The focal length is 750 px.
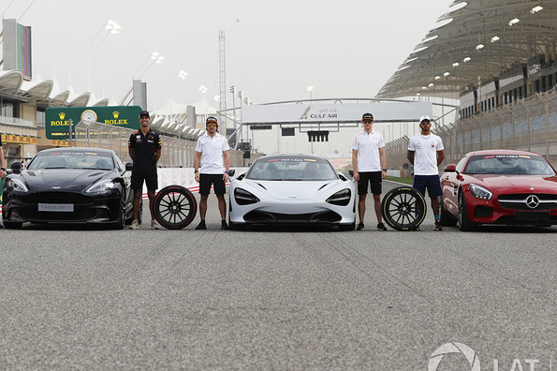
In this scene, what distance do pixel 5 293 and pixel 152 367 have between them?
89.2 inches

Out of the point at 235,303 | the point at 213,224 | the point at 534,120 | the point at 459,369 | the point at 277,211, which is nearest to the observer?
the point at 459,369

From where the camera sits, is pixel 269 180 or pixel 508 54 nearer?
pixel 269 180

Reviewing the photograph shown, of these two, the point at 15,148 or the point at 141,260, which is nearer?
the point at 141,260

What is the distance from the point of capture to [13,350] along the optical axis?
3.62m

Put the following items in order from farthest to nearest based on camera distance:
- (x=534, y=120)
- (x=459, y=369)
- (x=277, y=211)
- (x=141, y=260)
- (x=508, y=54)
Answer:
(x=508, y=54), (x=534, y=120), (x=277, y=211), (x=141, y=260), (x=459, y=369)

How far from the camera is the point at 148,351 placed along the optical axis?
360 cm

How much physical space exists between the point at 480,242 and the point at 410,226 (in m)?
1.77

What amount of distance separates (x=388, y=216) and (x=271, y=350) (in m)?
6.97

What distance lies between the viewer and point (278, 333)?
397 cm

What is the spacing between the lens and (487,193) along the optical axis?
32.4ft

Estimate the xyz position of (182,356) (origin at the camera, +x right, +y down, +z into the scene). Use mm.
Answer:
(-448, 793, 3509)

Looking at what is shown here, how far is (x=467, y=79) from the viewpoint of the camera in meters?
67.3

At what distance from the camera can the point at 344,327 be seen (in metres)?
4.11

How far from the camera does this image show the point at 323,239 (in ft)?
29.7

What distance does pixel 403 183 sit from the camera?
38933 millimetres

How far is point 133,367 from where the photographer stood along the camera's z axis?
333 centimetres

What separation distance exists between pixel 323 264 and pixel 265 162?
478 centimetres

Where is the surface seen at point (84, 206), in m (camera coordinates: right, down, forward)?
(-2.60, 0.28, 10.06)

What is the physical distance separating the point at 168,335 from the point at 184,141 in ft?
99.7

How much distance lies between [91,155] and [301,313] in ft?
25.5

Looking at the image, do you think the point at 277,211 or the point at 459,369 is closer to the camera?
the point at 459,369

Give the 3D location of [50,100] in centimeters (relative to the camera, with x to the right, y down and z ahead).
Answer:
(-1924, -714, 6296)
